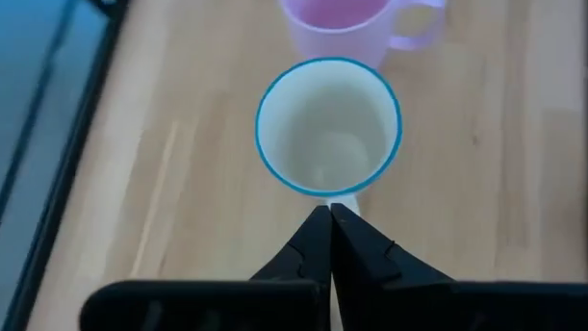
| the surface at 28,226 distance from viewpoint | 46.9 cm |
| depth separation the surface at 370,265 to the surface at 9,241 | 40.2 cm |
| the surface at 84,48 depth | 54.7 cm |
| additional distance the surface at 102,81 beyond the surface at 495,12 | 7.7 cm |
